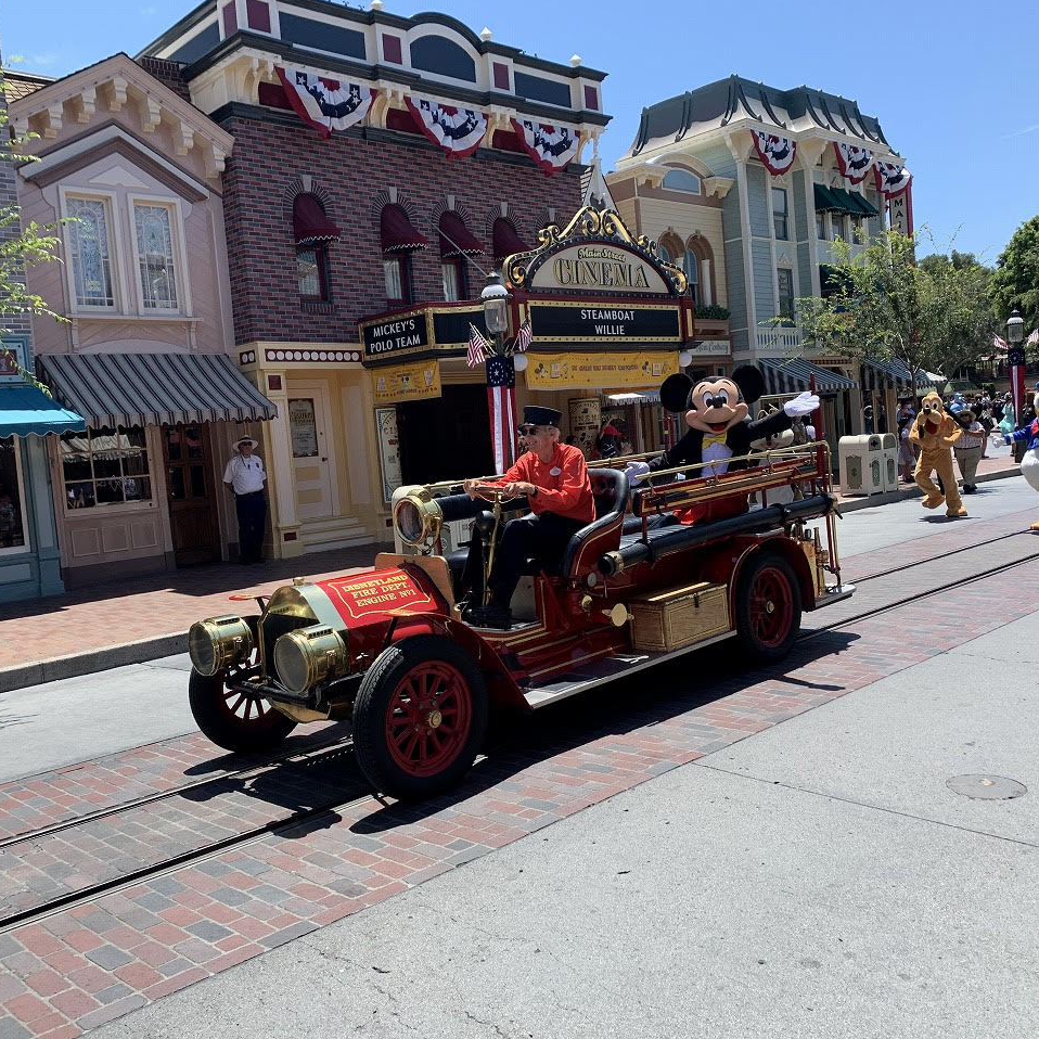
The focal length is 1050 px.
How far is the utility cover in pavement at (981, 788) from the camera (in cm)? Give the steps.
Opposite edges: (947, 786), (1026, 786)
True size ≈ 35.3 cm
Apparent size = 1026 − 947 = 79 px
Distance = focal length × true size ÷ apparent size = 1050 × 35.3 ÷ 79 = 469.2 cm
